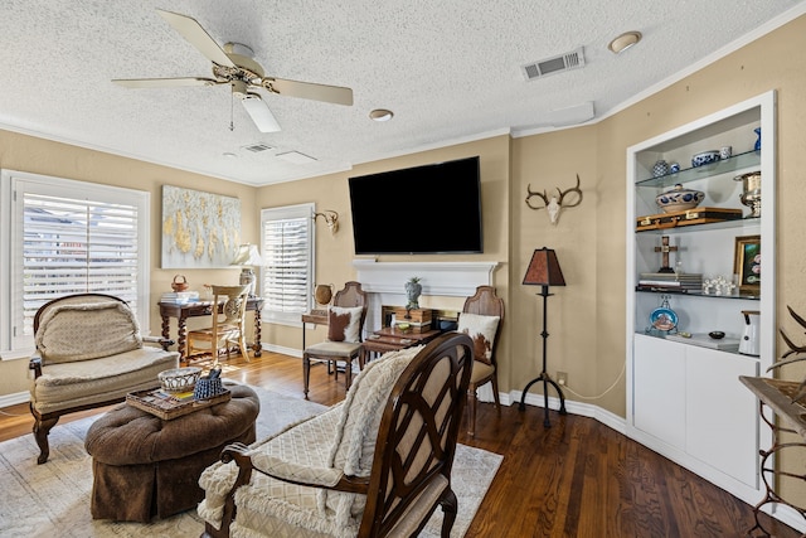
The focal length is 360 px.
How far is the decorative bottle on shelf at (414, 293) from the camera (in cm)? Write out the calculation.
Endpoints: (412, 277), (415, 309)
Real size ≈ 34.6 cm
Size in pixels = √((415 - 412)² + (309 - 277)²) = 32 px
Distance from the camera = focal length · real size / size in pixels = 360 · 34.6 / 32 = 389.2 cm
